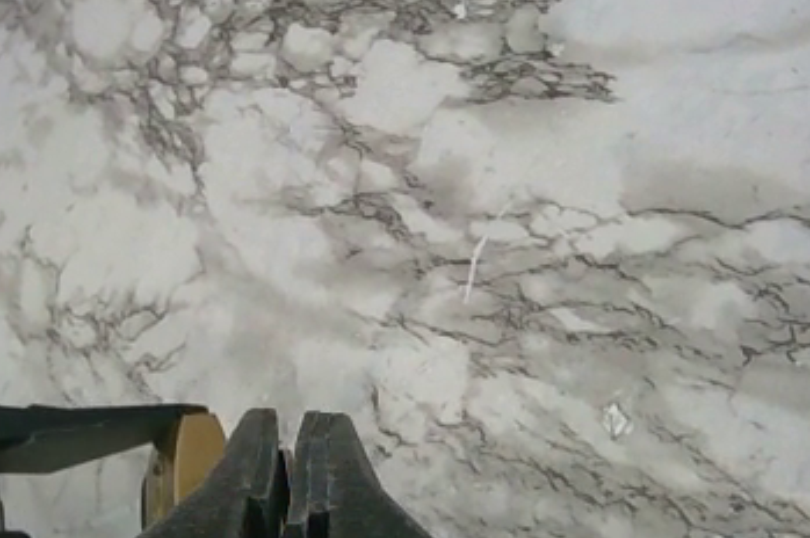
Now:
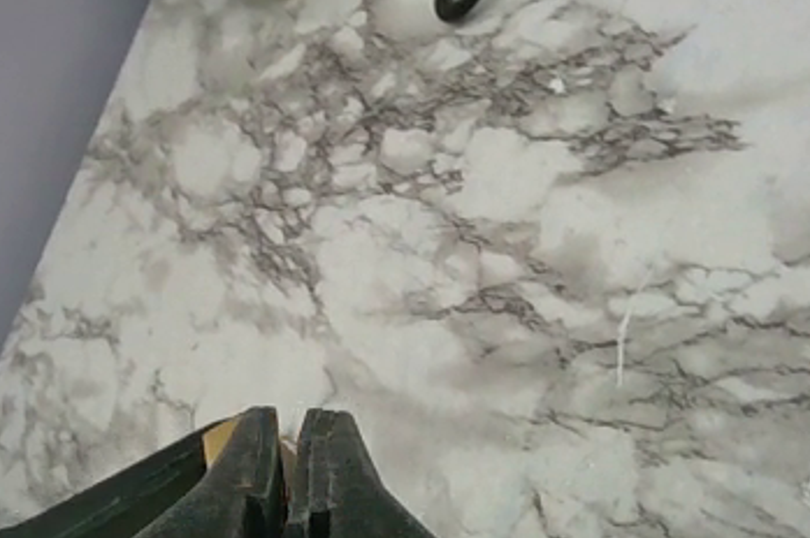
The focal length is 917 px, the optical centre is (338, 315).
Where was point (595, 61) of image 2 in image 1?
out of view
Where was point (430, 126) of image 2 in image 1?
[334, 28]
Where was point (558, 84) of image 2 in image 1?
[461, 10]
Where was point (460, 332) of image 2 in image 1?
[330, 232]
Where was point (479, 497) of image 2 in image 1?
[322, 386]
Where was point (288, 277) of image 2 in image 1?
[173, 153]
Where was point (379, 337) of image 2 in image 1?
[253, 225]
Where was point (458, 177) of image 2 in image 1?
[352, 83]
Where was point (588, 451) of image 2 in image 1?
[427, 356]
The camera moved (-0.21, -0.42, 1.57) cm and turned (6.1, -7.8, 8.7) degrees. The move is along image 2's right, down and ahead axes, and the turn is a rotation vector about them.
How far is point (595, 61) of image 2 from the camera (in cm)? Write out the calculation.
In image 1: out of view, so can't triangulate
Depth ≈ 35.7 cm
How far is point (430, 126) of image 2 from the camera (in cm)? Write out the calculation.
In image 1: (334, 28)
Lens distortion: small
Without the rotation = (334, 28) rotated by (-6.1, 7.8, -8.7) degrees = (422, 125)
Shift in x = 422 - 430 = -8 px, too small to triangulate
Depth ≈ 41.7 cm
